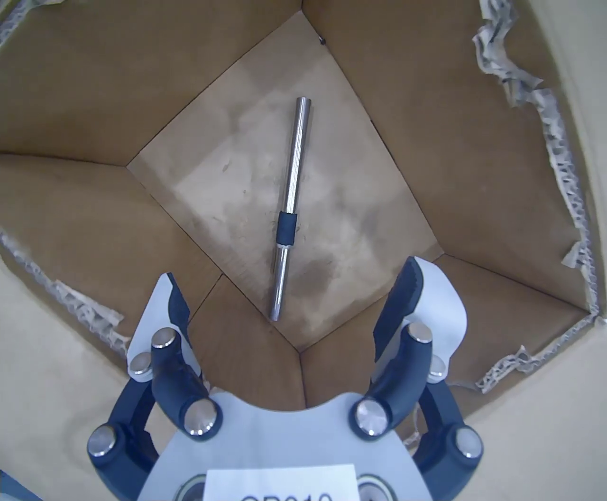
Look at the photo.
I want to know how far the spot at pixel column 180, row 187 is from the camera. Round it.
24 cm.
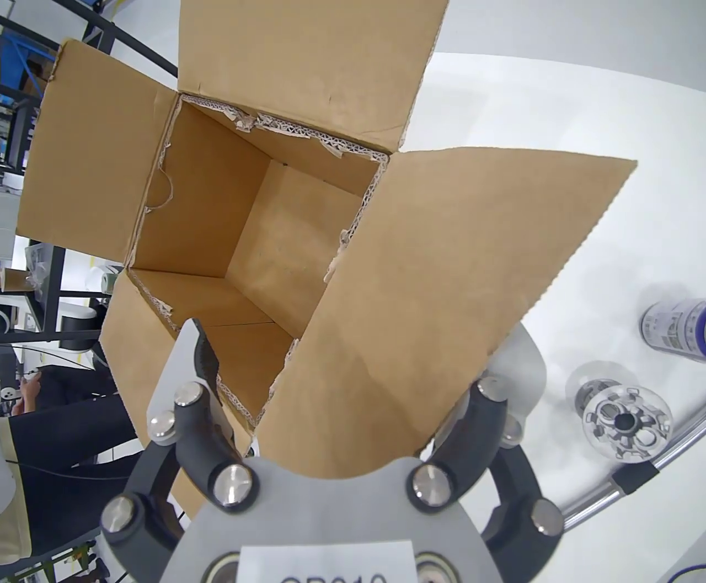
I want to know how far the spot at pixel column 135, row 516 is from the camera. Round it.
6 cm.
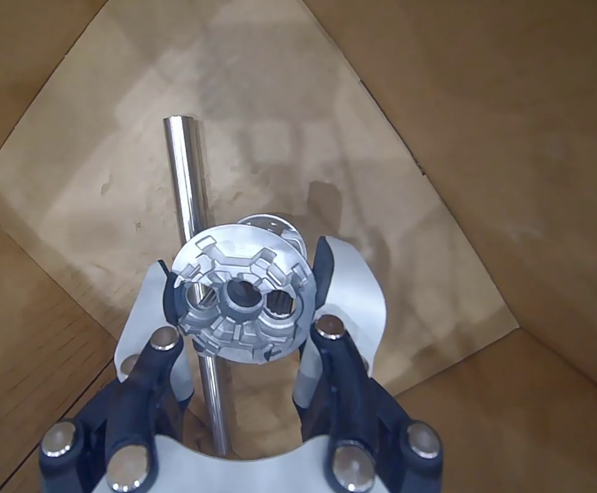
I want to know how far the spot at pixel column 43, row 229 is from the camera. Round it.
18 cm.
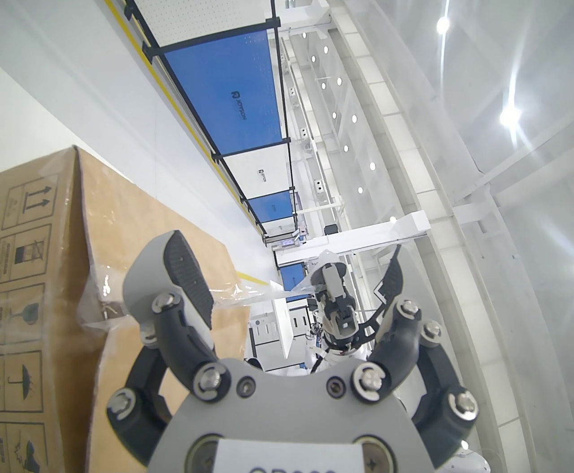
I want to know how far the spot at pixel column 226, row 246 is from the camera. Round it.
303 cm.
